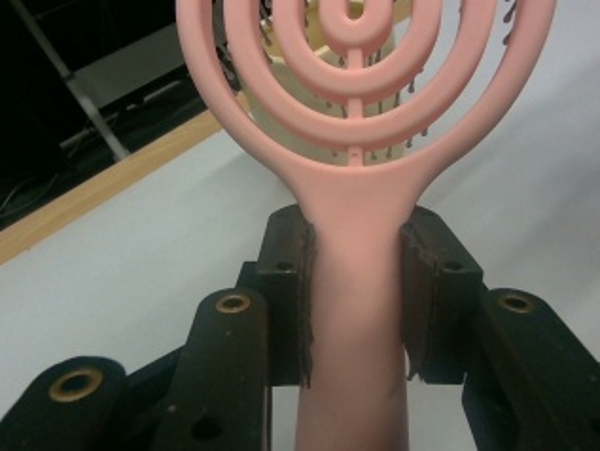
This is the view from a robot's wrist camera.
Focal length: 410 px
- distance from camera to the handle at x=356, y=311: 8.1 centimeters
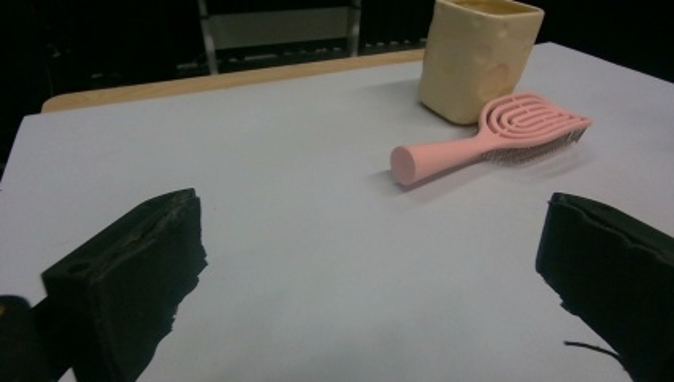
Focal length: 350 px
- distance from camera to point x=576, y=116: 33.2 centimeters
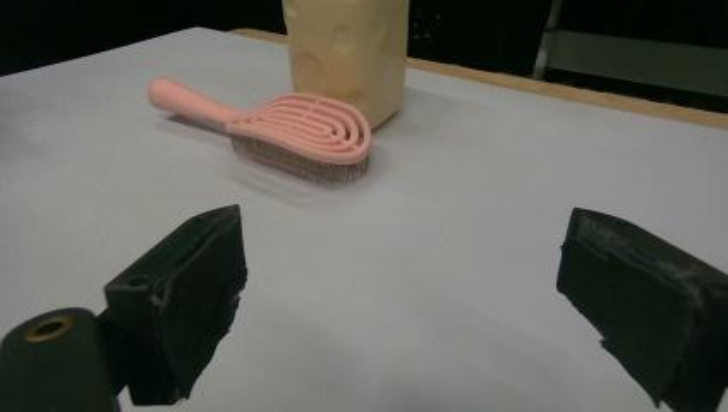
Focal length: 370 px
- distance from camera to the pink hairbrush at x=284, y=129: 27.3 centimeters
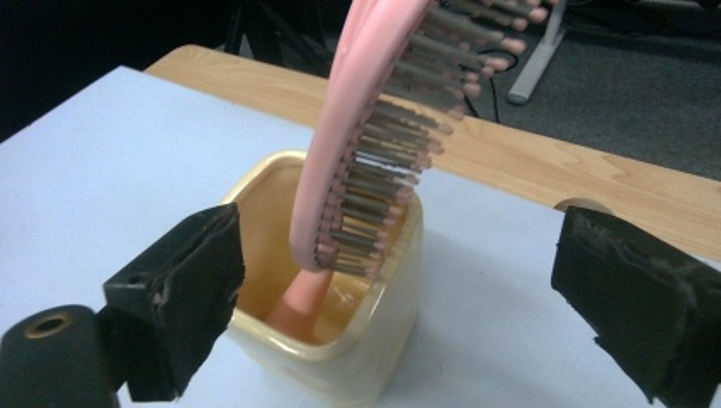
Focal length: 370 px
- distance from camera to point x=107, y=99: 42.6 centimeters
